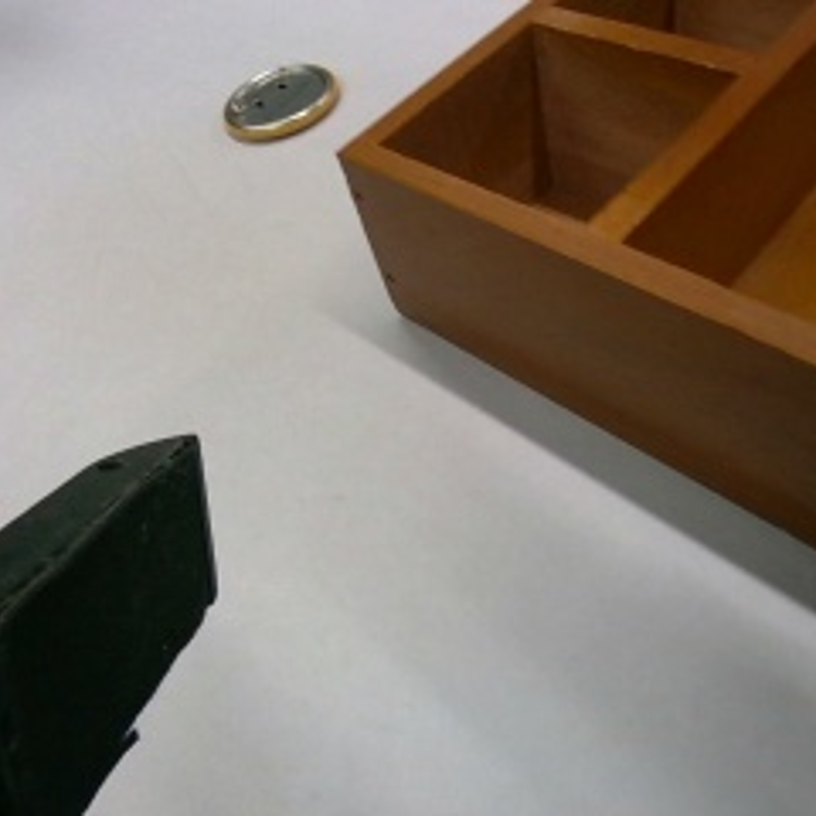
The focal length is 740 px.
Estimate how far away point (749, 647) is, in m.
0.133
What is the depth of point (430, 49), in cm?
28.0
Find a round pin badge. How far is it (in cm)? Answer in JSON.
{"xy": [277, 107], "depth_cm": 26.6}
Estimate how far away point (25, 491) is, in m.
0.185
